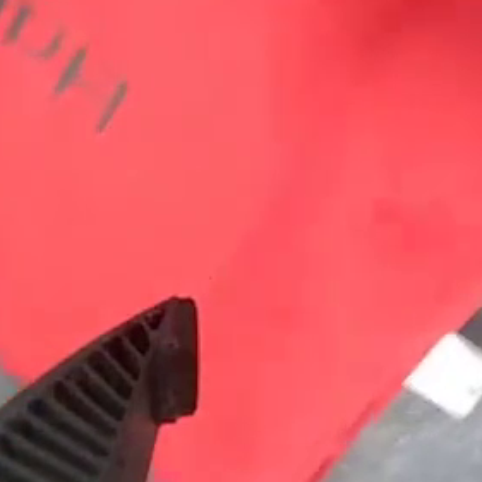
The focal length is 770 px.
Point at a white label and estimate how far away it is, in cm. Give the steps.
Pixel: (455, 373)
Opposite edges: (434, 402), (472, 345)
Apparent size = sqrt((472 - 434)^2 + (402 - 345)^2) = 69 px
Real size: about 1.8 cm
Depth = focal length * real size / apparent size = 770 * 1.8 / 69 = 20.1 cm
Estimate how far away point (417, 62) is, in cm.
17.6
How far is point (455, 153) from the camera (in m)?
0.178
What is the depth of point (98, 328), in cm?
20.4
